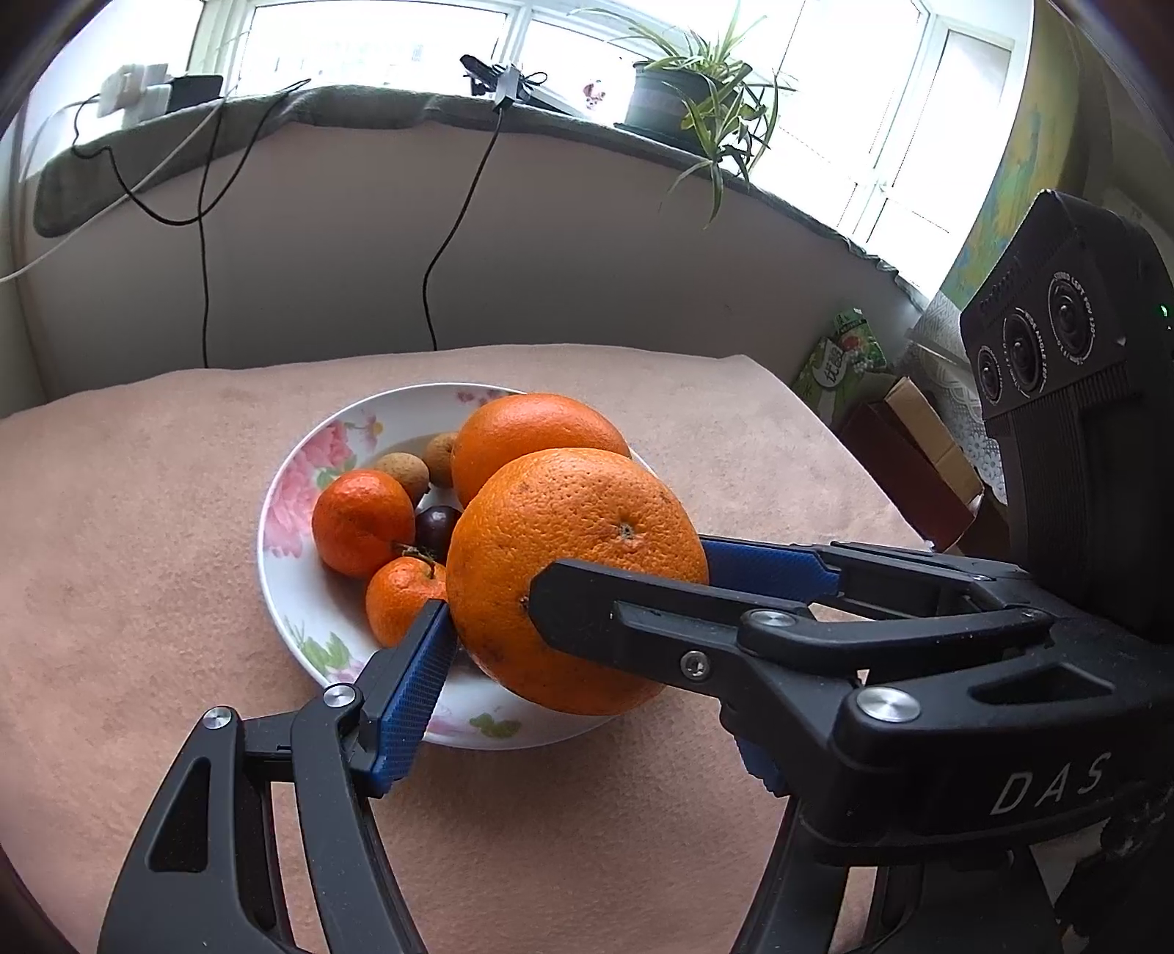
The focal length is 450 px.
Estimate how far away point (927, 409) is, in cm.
59.4
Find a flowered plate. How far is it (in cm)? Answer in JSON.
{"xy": [315, 607], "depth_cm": 13.4}
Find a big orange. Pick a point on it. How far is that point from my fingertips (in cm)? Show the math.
Where the fingertips would meet: pixel (577, 605), depth ≈ 13.1 cm
Big orange: pixel (515, 425), depth ≈ 16.5 cm
Forward = object depth - fingertip depth = 16.5 - 13.1 = 3.4 cm
Right of the fingertips ≈ -2.3 cm
Down from the fingertips ≈ -5.8 cm
Distance = sqrt(forward^2 + right^2 + down^2) = sqrt(3.4^2 + (-2.3)^2 + (-5.8)^2) = 7.1 cm
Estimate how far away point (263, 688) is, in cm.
12.5
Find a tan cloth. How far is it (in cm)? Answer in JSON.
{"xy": [629, 836], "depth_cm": 12.2}
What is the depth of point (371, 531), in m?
0.145
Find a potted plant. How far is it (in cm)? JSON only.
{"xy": [703, 117], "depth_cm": 31.5}
